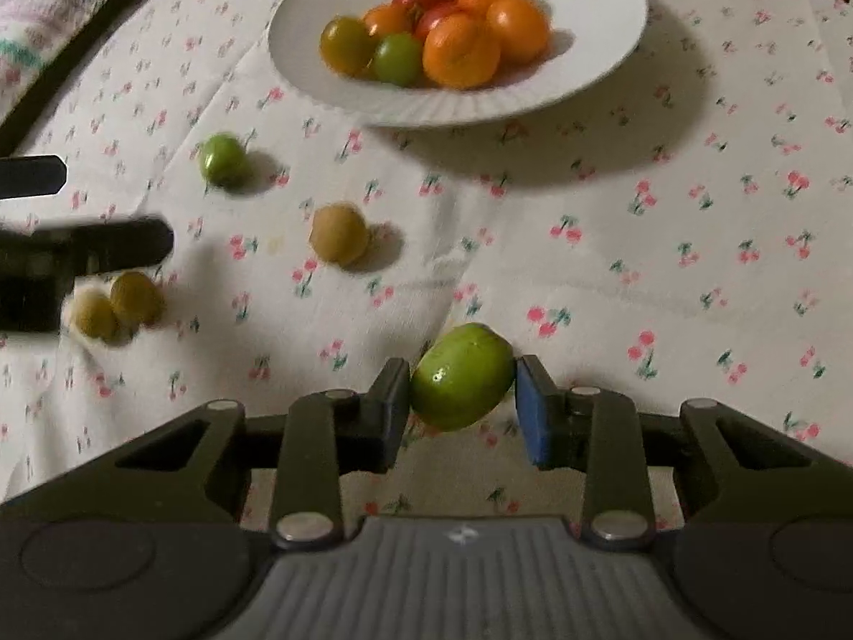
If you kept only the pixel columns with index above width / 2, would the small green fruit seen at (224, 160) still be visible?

no

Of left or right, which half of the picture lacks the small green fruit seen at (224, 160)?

right

